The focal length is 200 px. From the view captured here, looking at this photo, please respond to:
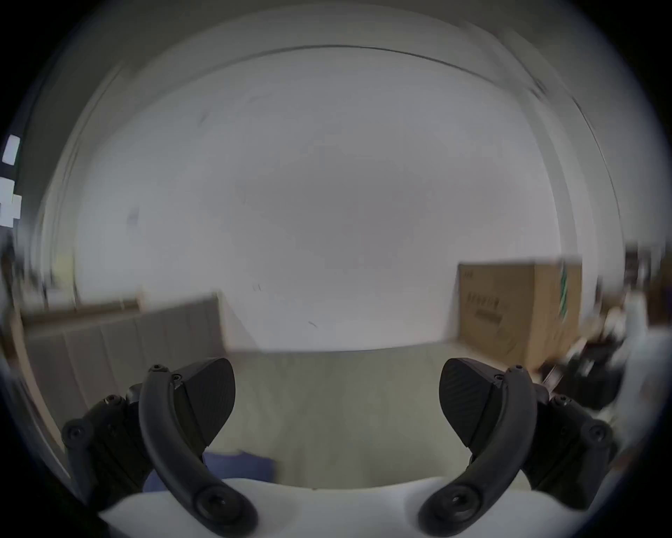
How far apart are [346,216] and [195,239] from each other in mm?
1035

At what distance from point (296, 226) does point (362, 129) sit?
805 millimetres

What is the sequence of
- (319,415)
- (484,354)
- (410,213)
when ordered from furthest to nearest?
(410,213) → (484,354) → (319,415)

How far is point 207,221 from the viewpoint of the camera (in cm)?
114.1

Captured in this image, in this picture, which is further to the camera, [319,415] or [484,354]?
[484,354]

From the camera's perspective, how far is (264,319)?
3.711 ft

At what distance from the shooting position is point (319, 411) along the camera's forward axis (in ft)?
1.880

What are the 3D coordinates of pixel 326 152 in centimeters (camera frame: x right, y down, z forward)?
(-6.5, -74.9, 113.0)

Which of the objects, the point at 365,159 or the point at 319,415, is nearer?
the point at 319,415

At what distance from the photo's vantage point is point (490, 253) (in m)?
1.104

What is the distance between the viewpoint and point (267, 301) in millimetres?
1133

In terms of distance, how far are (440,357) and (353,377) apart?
1.488 feet

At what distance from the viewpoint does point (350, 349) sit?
1119mm

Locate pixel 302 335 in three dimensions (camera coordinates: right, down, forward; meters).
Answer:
(-0.201, 0.386, 1.126)

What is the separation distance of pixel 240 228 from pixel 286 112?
92.8 cm

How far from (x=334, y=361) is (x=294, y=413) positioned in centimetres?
45.4

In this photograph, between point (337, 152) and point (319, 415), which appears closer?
point (319, 415)

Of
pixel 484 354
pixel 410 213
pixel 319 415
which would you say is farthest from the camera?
pixel 410 213

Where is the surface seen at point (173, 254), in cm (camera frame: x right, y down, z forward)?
(-118.8, -11.3, 114.0)

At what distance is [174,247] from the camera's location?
3.741ft

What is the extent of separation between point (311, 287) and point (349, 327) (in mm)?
323

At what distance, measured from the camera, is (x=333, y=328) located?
3.689 ft

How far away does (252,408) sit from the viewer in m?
0.579
